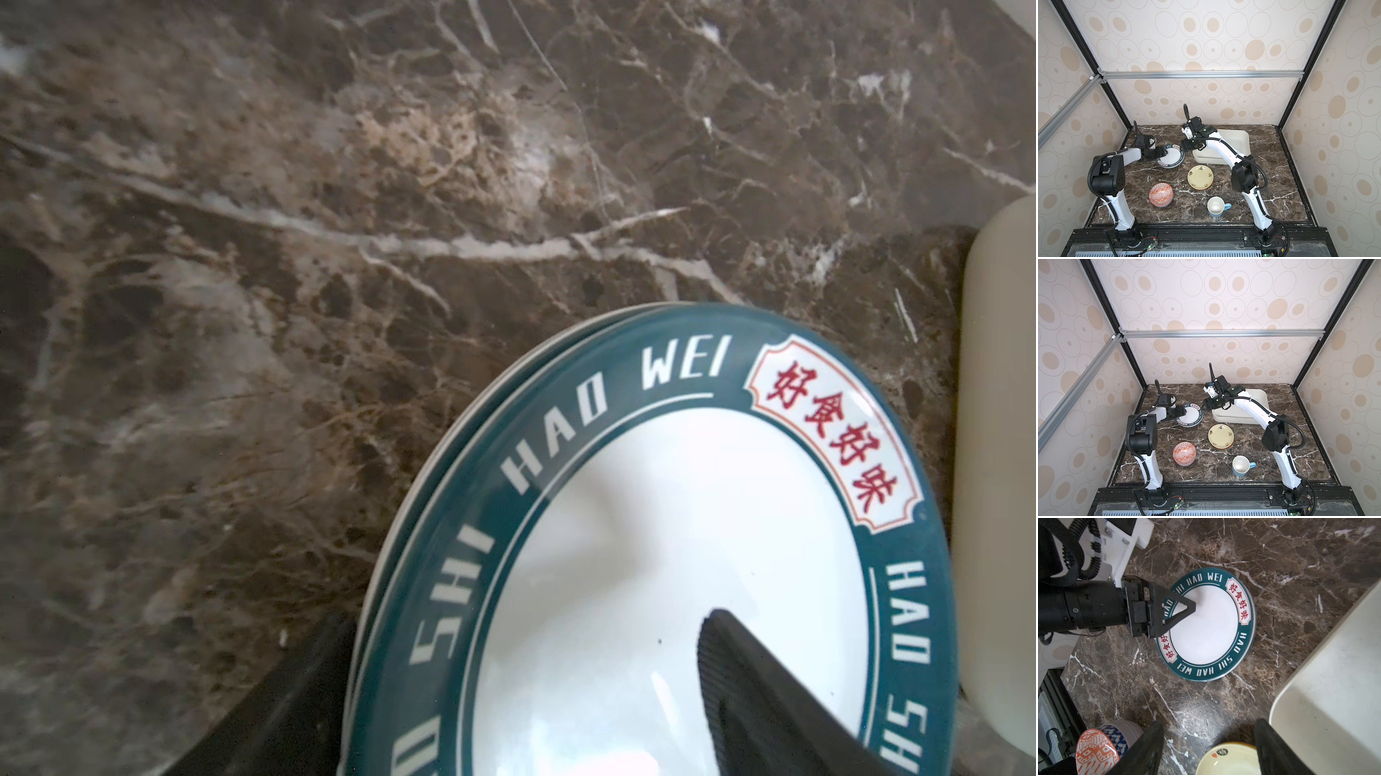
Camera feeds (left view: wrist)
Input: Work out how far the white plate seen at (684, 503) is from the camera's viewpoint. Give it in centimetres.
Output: Approximately 11.8 cm
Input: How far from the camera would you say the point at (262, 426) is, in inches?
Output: Approximately 4.0 in
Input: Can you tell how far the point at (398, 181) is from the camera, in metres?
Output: Approximately 0.116 m
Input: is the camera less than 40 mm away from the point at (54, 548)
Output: No
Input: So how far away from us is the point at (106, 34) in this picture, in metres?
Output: Approximately 0.096 m
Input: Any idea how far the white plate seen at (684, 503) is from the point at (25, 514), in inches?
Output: Approximately 5.7 in
